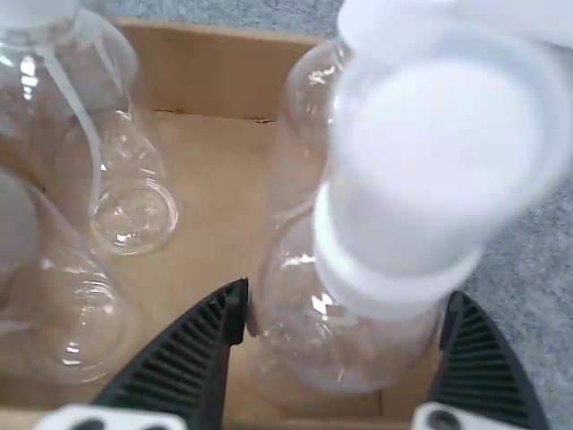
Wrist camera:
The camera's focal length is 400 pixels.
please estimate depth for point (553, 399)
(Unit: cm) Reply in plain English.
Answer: In camera coordinates, point (553, 399) has a depth of 17 cm.
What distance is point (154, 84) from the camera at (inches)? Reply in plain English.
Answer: In camera coordinates, point (154, 84) has a depth of 8 in.
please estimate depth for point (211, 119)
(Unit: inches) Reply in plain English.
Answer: The z-distance from the camera to point (211, 119) is 8 in.
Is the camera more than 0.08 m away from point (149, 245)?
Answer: yes
